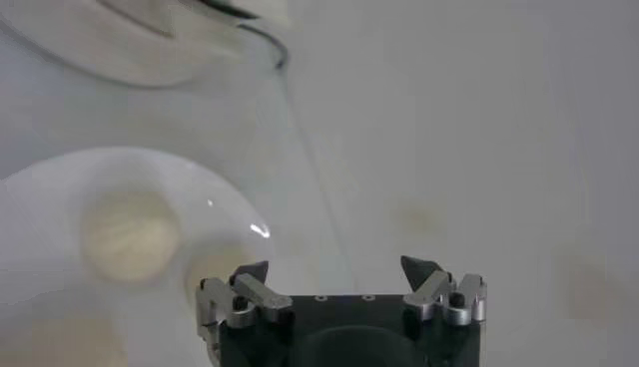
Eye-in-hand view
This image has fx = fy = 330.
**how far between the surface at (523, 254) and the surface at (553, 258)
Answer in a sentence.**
The segment joining the surface at (523, 254) and the surface at (553, 258) has a length of 3.4 cm.

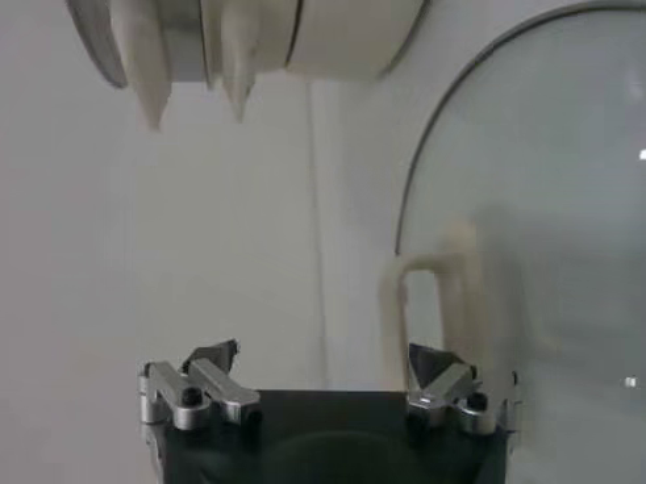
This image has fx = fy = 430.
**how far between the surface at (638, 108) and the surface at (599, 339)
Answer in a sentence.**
The segment joining the surface at (638, 108) and the surface at (599, 339) has a length of 9.6 cm.

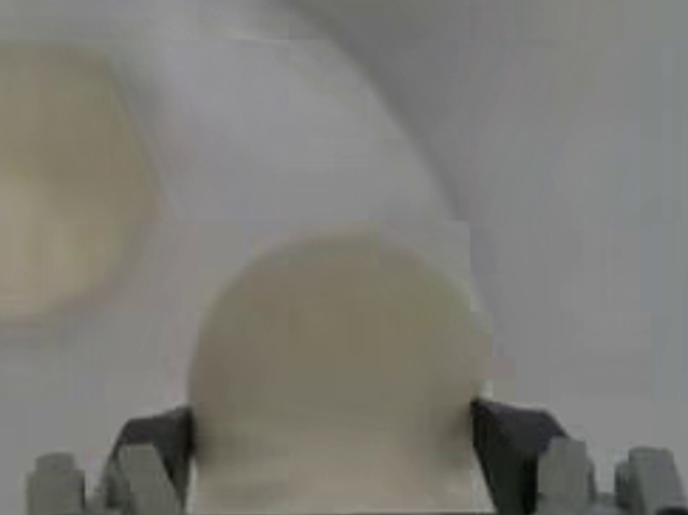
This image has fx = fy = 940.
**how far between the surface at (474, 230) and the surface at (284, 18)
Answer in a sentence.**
The segment joining the surface at (474, 230) and the surface at (284, 18) has a length of 11.2 cm.

